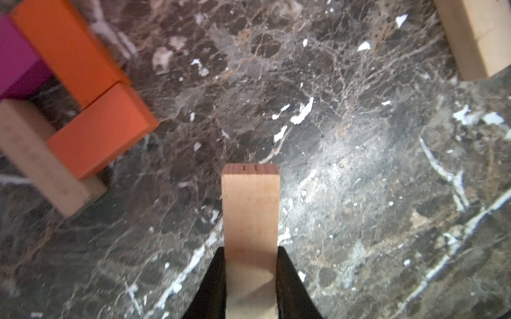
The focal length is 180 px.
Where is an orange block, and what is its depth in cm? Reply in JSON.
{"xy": [118, 120], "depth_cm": 11.2}
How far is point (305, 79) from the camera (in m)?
0.125
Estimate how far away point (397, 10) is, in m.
0.120
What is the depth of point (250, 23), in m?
0.119
